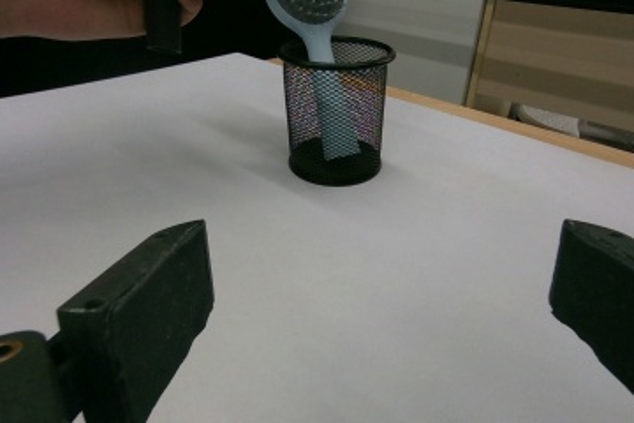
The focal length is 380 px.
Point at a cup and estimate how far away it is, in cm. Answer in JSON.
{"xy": [333, 92], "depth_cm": 27.0}
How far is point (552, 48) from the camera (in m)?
1.250
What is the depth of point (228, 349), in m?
0.186
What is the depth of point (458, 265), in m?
0.241
